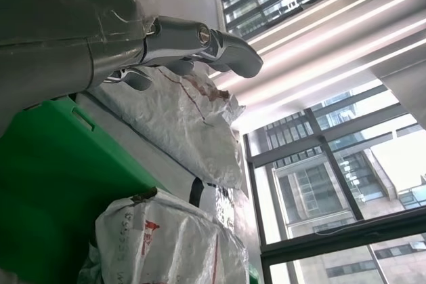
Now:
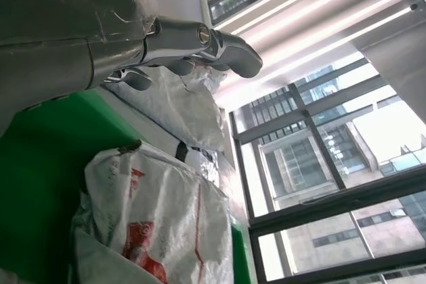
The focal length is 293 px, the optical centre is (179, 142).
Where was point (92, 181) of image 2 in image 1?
[103, 235]
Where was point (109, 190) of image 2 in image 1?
[120, 246]
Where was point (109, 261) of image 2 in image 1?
out of view
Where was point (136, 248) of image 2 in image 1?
out of view
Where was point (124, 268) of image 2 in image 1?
out of view
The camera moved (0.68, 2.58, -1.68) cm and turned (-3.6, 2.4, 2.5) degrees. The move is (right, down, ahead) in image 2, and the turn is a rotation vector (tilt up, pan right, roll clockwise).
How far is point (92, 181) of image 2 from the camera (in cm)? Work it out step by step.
Same point in image 1: (103, 235)
Lens distortion: small
Corrected for the turn = (103, 235) rotated by (3.6, -2.4, -2.5) degrees = (95, 219)
Parallax in y = 219 − 181 = 38 px
Pixels from centre = 219 − 142 = 77 px
Depth = (focal length × move down − pixels from centre × move ahead) ÷ parallax = (293 × 2.58 − 77 × (-1.68)) ÷ 38 = (755.94 − (-129.36)) ÷ 38 = 885.3 ÷ 38 = 23.3 cm
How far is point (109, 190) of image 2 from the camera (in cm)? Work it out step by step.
Same point in image 1: (120, 246)
Lens distortion: small
Corrected for the turn = (120, 246) rotated by (3.6, -2.4, -2.5) degrees = (113, 229)
Parallax in y = 229 − 190 = 39 px
Pixels from centre = 229 − 142 = 87 px
Depth = (focal length × move down − pixels from centre × move ahead) ÷ parallax = (293 × 2.58 − 87 × (-1.68)) ÷ 39 = (755.94 − (-146.16)) ÷ 39 = 902.1 ÷ 39 = 23.1 cm
